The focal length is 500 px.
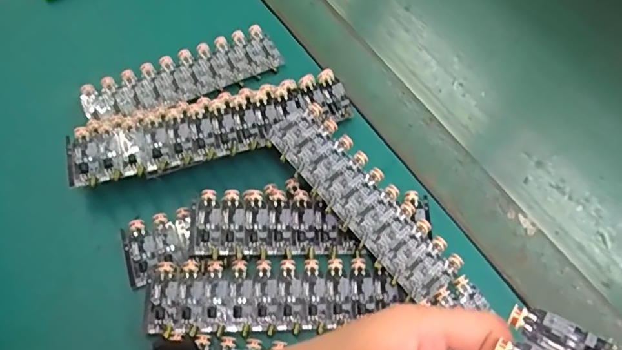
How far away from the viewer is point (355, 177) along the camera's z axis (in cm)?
34.4

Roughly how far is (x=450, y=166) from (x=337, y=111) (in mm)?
95

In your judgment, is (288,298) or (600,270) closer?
(288,298)

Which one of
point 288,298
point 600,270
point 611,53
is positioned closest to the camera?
point 288,298

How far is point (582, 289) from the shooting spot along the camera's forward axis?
1.103ft

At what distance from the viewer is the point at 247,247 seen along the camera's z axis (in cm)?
33.2

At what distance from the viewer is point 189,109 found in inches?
14.34

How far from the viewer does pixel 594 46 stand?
2.593ft

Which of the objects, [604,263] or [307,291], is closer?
[307,291]

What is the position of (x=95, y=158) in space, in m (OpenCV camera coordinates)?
(-0.146, -0.011, 0.342)

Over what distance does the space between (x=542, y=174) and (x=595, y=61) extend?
52.0cm

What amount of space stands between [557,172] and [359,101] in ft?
0.546

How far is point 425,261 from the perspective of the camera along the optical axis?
1.096ft

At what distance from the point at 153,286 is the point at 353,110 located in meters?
0.193

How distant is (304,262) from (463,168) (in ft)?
0.464

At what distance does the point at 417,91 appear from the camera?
1.343 ft

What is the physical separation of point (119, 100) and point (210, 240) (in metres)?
0.139

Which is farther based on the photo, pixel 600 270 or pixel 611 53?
pixel 611 53

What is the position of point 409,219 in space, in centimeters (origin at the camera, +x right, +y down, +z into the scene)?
(6.7, 3.1, 34.3)

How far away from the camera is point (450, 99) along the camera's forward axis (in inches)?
16.54

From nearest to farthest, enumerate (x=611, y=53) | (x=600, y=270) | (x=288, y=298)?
(x=288, y=298), (x=600, y=270), (x=611, y=53)

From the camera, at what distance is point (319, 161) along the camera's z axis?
34.2 centimetres

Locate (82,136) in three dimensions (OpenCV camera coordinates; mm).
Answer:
(-158, -27, 348)
